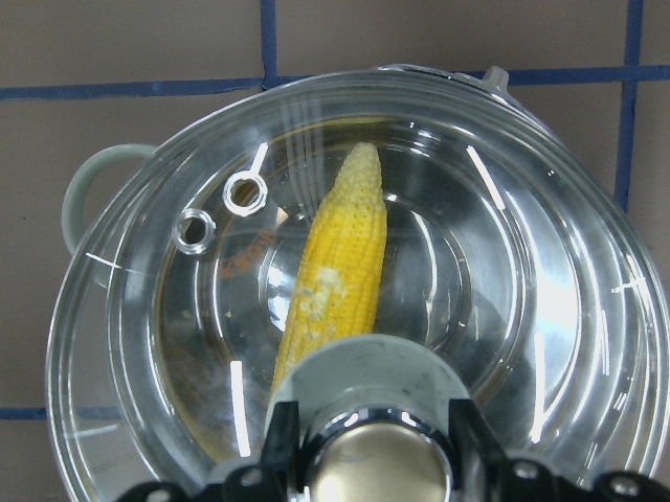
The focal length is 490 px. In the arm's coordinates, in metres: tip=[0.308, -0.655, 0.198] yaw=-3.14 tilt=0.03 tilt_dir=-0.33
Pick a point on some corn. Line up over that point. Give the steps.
Corn: at (336, 292)
Where the gripper would land: (372, 426)
Gap right in the picture ≈ -0.015 m
Gap up in the picture ≈ 0.026 m
Picture right, in the arm's axes = (cos(yaw), sin(yaw)) = (cos(-3.14), sin(-3.14)) = (-1.000, -0.002)
Picture up, in the arm's axes = (-sin(yaw), cos(yaw)) = (0.002, -1.000)
Move = gap right × picture right + gap up × picture up = -0.015 × (-1.000, -0.002) + 0.026 × (0.002, -1.000) = (0.015, -0.026) m
New position = tip + move = (0.308, -0.655) + (0.015, -0.026) = (0.323, -0.681) m
Length of the move = √(0.015² + (-0.026)²) = 0.030 m
Lined up before moving (within 0.02 m)? 0.030 ≥ 0.02, so no
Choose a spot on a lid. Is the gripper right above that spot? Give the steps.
Lid: at (517, 272)
Where the gripper would land: (372, 426)
Gap right in the picture ≈ 0.083 m
Gap up in the picture ≈ 0.033 m
Picture right, in the arm's axes = (cos(yaw), sin(yaw)) = (cos(-3.14), sin(-3.14)) = (-1.000, -0.002)
Picture up, in the arm's axes = (-sin(yaw), cos(yaw)) = (0.002, -1.000)
Move = gap right × picture right + gap up × picture up = 0.083 × (-1.000, -0.002) + 0.033 × (0.002, -1.000) = (-0.083, -0.033) m
New position = tip + move = (0.308, -0.655) + (-0.083, -0.033) = (0.225, -0.688) m
Length of the move = √((-0.083)² + (-0.033)²) = 0.089 m
Lined up (within 0.02 m)? 0.089 ≥ 0.02, so no
